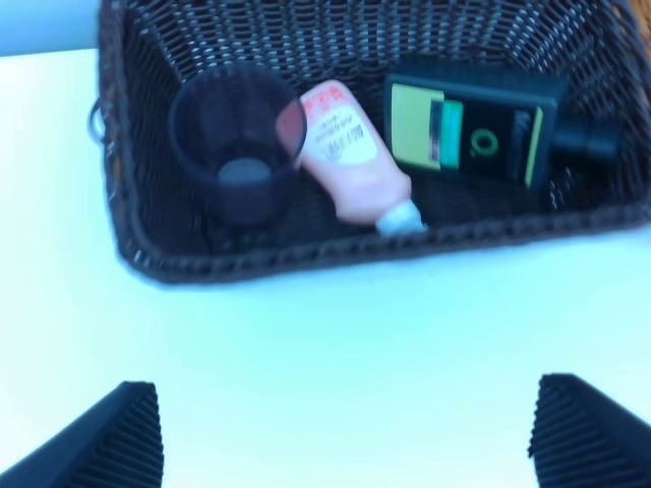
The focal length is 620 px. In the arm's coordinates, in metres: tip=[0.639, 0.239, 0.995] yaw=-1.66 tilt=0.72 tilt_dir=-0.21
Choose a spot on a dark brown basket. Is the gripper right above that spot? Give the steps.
Dark brown basket: pixel (336, 249)
Going straight down, the gripper lands at: (289, 430)
Gap right in the image ≈ 0.019 m
Gap up in the image ≈ 0.084 m
Image right, in the arm's axes = (cos(yaw), sin(yaw)) = (cos(-1.66), sin(-1.66)) = (-0.089, -0.996)
Image up, in the arm's axes = (-sin(yaw), cos(yaw)) = (0.996, -0.089)
Move = gap right * image right + gap up * image up = 0.019 * (-0.089, -0.996) + 0.084 * (0.996, -0.089) = (0.082, -0.026) m
New position = tip + move = (0.639, 0.239) + (0.082, -0.026) = (0.721, 0.213) m
Distance to move = sqrt(0.082^2 + (-0.026)^2) = 0.086 m
Lined up (within 0.02 m)? 0.086 >= 0.02, so no
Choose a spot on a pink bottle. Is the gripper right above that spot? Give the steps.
Pink bottle: pixel (351, 164)
Going straight down, the gripper lands at: (289, 430)
Gap right in the image ≈ 0.033 m
Gap up in the image ≈ 0.152 m
Image right, in the arm's axes = (cos(yaw), sin(yaw)) = (cos(-1.66), sin(-1.66)) = (-0.089, -0.996)
Image up, in the arm's axes = (-sin(yaw), cos(yaw)) = (0.996, -0.089)
Move = gap right * image right + gap up * image up = 0.033 * (-0.089, -0.996) + 0.152 * (0.996, -0.089) = (0.148, -0.046) m
New position = tip + move = (0.639, 0.239) + (0.148, -0.046) = (0.787, 0.193) m
Distance to move = sqrt(0.148^2 + (-0.046)^2) = 0.155 m
Lined up (within 0.02 m)? 0.155 >= 0.02, so no
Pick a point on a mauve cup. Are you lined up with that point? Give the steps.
Mauve cup: pixel (232, 153)
Going straight down, the gripper lands at: (289, 430)
Gap right in the image ≈ -0.040 m
Gap up in the image ≈ 0.175 m
Image right, in the arm's axes = (cos(yaw), sin(yaw)) = (cos(-1.66), sin(-1.66)) = (-0.089, -0.996)
Image up, in the arm's axes = (-sin(yaw), cos(yaw)) = (0.996, -0.089)
Move = gap right * image right + gap up * image up = -0.040 * (-0.089, -0.996) + 0.175 * (0.996, -0.089) = (0.178, 0.024) m
New position = tip + move = (0.639, 0.239) + (0.178, 0.024) = (0.817, 0.263) m
Distance to move = sqrt(0.178^2 + 0.024^2) = 0.180 m
Lined up (within 0.02 m)? 0.180 >= 0.02, so no
